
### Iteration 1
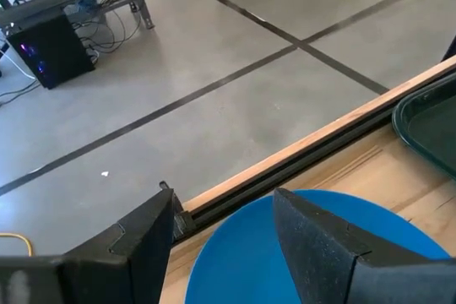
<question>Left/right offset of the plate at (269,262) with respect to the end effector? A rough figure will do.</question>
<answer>About 2 inches to the right, I think.</answer>

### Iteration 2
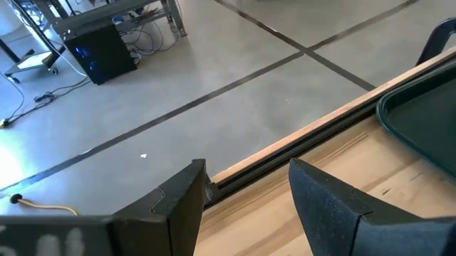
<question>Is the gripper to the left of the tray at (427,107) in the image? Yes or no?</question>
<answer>yes</answer>
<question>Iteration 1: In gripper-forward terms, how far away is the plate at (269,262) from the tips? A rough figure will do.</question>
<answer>About 5 inches, forward only.</answer>
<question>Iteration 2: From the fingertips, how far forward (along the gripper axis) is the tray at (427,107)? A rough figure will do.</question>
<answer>11 inches forward.</answer>
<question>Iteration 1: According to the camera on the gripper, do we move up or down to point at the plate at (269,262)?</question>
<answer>Shift down, then it points at the plate at (269,262).</answer>
